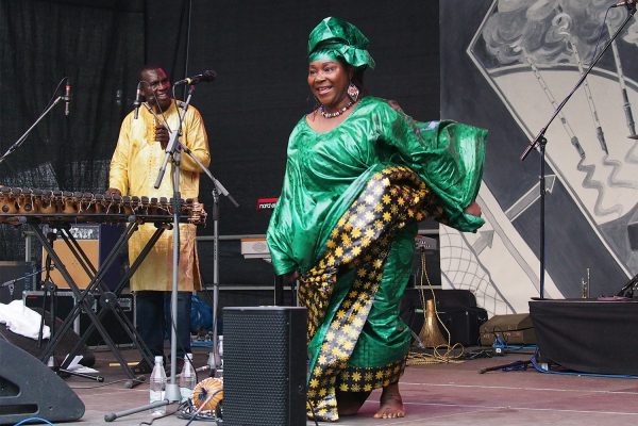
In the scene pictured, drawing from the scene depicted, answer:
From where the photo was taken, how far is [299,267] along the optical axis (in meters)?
4.80

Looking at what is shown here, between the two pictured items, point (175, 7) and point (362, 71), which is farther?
point (175, 7)

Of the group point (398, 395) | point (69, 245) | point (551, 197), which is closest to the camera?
point (398, 395)

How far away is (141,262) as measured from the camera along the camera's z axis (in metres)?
6.80

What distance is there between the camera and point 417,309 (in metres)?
9.41

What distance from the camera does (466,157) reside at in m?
5.07

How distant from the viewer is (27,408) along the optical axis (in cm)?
449

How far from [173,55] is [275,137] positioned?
54.6 inches

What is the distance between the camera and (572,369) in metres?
6.93

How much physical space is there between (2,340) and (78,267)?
488cm

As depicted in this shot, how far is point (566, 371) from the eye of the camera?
705 centimetres

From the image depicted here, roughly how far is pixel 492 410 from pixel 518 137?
4.88m

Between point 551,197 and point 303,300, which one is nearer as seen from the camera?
point 303,300

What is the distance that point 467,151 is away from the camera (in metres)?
5.08

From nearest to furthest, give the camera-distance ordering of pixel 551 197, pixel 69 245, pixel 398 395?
pixel 398 395 → pixel 69 245 → pixel 551 197

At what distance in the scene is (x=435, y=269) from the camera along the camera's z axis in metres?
9.77

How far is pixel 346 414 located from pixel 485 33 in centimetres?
566

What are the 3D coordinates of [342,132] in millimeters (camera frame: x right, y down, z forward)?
(109, -365, 4734)

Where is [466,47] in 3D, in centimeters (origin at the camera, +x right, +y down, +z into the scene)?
(137, -154, 970)

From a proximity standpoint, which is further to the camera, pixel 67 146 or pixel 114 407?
pixel 67 146

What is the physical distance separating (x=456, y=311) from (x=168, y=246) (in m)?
3.28

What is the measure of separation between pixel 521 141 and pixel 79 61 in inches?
162

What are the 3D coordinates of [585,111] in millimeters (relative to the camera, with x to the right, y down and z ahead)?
(2334, -890, 9125)
